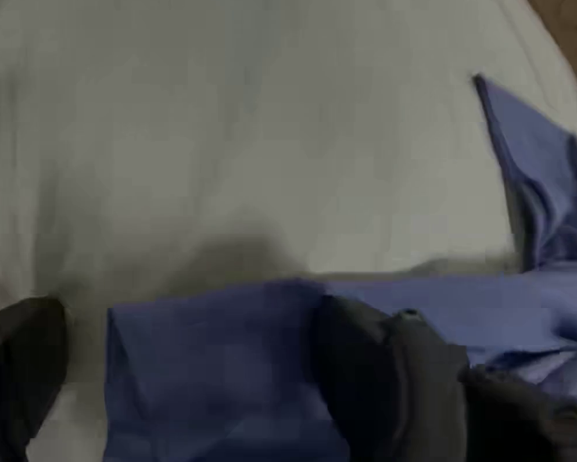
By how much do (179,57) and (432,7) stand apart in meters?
0.219

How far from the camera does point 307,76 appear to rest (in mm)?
128

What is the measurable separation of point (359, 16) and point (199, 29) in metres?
0.098

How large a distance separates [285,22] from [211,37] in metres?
0.040

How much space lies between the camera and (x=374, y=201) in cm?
13.2

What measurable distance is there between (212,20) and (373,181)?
93mm

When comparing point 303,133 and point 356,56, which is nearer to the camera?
point 303,133

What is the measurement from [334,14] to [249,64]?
0.069 metres

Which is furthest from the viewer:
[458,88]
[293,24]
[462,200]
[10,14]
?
[458,88]

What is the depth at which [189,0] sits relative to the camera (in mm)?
109

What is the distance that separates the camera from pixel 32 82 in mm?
77

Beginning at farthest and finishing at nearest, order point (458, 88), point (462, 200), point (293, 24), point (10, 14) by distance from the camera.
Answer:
point (458, 88) → point (462, 200) → point (293, 24) → point (10, 14)

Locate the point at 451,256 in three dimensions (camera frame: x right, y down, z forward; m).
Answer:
(0.077, 0.015, 0.148)

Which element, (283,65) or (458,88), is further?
(458,88)

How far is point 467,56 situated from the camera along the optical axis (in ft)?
0.688

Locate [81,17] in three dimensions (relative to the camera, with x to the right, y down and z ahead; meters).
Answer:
(-0.073, -0.078, 0.086)

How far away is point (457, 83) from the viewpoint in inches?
7.34

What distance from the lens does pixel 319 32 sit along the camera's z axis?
0.451ft

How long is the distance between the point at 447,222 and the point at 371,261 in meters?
0.049

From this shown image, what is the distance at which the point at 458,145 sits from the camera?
0.166 meters

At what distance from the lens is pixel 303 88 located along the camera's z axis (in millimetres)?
125

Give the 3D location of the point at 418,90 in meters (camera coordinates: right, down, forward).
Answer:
(0.073, -0.069, 0.161)
